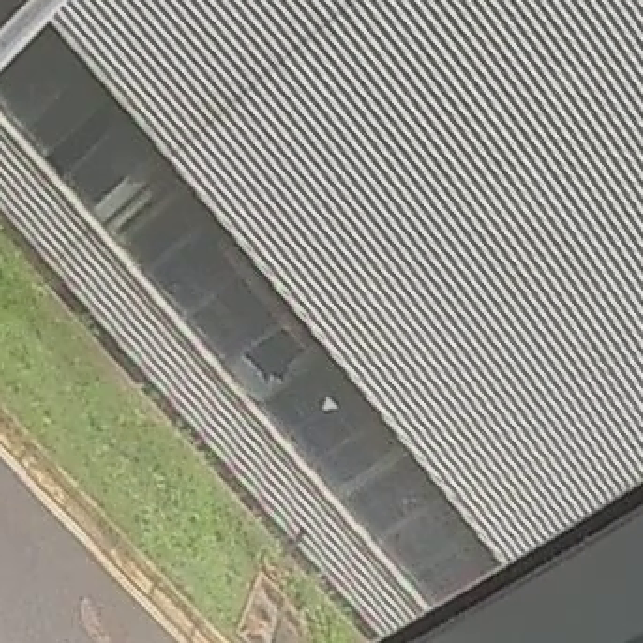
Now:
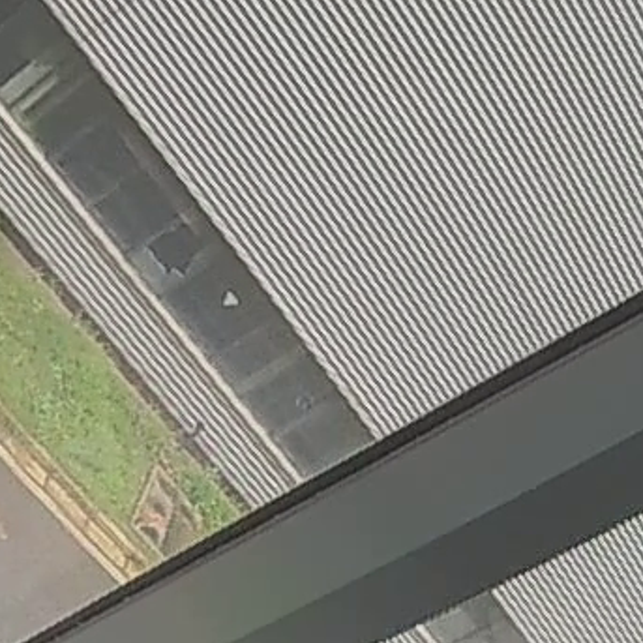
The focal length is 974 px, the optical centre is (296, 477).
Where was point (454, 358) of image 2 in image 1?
[567, 466]
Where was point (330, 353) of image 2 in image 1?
[435, 457]
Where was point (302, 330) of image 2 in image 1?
[404, 434]
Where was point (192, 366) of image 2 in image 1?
[295, 475]
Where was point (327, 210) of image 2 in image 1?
[424, 314]
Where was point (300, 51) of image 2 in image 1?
[390, 158]
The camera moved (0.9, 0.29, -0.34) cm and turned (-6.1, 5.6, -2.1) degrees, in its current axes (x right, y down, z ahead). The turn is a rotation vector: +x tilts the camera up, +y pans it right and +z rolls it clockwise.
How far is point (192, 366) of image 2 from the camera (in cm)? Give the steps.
In image 1: (295, 475)
Lens distortion: small
Without the rotation = (295, 475) rotated by (6.1, -5.6, 2.1) degrees = (201, 369)
Disparity in x = 201 - 192 = 9 px, too small to triangulate
Depth by eye: about 81.0 cm
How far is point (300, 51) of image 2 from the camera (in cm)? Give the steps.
In image 1: (390, 158)
Lens distortion: too large to triangulate
Depth by eye: about 67.3 cm
